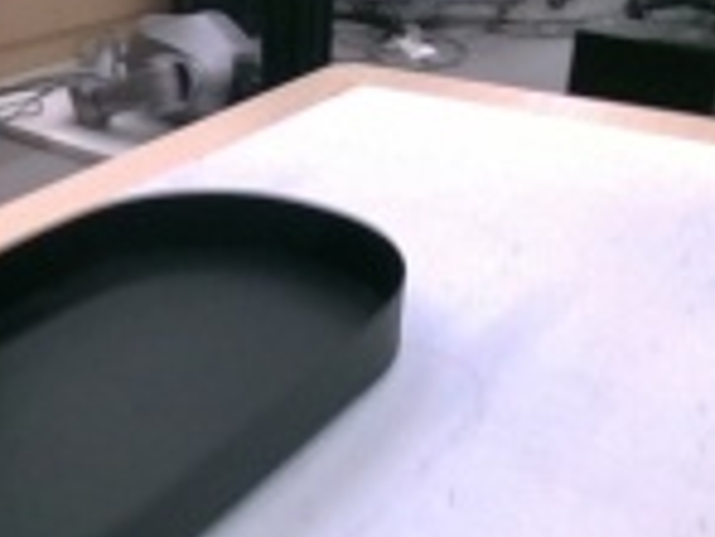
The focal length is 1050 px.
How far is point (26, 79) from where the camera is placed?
306.2 centimetres

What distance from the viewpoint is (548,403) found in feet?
1.308

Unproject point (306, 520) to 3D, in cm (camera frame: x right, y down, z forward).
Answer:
(-1.6, 7.8, 32.4)

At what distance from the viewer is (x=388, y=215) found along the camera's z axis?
0.559 metres

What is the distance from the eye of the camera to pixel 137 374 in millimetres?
393

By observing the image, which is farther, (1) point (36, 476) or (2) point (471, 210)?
(2) point (471, 210)

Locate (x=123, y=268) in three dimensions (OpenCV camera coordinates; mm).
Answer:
(-108, 0, 472)

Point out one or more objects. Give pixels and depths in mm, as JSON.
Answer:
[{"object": "tray", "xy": [287, 389], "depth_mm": 337}]

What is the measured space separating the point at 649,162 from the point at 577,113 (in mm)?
142

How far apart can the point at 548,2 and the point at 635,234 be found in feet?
13.044

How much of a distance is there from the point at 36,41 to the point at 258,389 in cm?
297.5

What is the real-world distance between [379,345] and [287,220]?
113 mm

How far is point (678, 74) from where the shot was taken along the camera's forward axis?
7.318 feet

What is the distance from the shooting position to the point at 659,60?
2.229 meters

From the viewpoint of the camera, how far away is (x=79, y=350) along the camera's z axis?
406 millimetres

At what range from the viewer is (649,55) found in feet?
7.323

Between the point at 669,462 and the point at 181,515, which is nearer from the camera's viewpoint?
the point at 181,515

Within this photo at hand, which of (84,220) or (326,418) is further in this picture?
(84,220)
